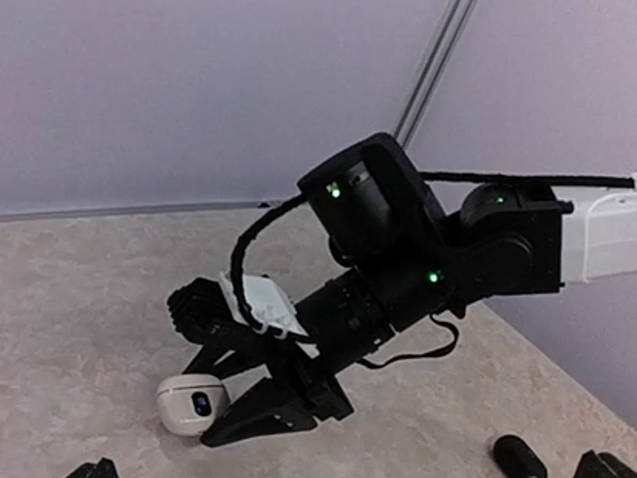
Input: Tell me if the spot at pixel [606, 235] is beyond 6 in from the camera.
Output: Yes.
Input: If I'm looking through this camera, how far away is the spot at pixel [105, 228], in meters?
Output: Roughly 0.579 m.
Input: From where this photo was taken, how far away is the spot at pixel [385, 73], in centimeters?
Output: Roughly 83.2 cm.
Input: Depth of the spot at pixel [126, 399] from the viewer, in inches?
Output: Roughly 15.7 in.
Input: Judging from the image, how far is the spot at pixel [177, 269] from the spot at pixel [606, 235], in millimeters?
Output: Roughly 425 mm.
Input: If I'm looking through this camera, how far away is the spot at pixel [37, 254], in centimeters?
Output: Roughly 49.6 cm.
